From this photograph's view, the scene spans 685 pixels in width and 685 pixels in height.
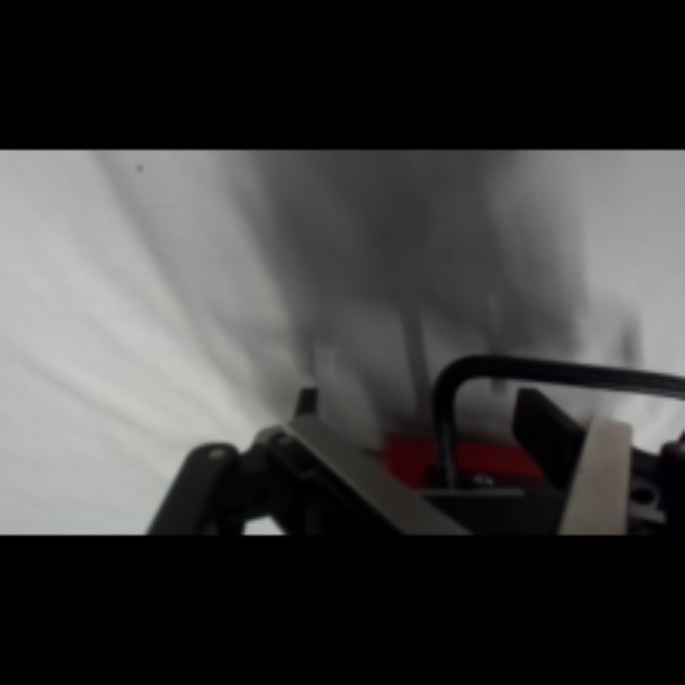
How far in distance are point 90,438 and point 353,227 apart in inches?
6.98

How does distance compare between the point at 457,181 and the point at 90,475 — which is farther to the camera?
the point at 90,475

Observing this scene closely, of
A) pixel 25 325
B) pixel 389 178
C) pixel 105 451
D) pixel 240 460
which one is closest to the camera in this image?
pixel 240 460

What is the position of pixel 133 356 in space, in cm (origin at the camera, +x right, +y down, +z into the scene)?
(-10.0, 0.4, 17.5)

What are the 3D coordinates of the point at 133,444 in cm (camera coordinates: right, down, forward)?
(-11.4, 5.3, 19.9)

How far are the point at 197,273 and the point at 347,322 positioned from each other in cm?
6.8

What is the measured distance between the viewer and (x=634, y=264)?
15.3 cm

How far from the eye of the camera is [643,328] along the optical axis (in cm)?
16.5

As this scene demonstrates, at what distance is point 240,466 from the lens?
10.3 centimetres

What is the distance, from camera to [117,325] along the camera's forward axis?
0.554 feet

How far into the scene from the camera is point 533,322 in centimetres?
16.5

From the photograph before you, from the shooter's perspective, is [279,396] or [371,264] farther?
[279,396]

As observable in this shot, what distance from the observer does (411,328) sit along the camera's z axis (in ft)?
0.547

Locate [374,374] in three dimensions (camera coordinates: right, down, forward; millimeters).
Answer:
(15, 13, 177)

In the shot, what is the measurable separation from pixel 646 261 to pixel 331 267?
5.11 inches

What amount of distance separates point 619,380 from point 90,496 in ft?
0.883

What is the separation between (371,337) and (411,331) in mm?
18

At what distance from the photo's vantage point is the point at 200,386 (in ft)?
0.598

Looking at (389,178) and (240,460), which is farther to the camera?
(389,178)

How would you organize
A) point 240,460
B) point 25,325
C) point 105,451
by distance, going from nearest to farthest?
1. point 240,460
2. point 25,325
3. point 105,451

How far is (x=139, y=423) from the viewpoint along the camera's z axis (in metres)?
0.193

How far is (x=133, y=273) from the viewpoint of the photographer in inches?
6.22

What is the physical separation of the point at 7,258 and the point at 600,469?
223 mm
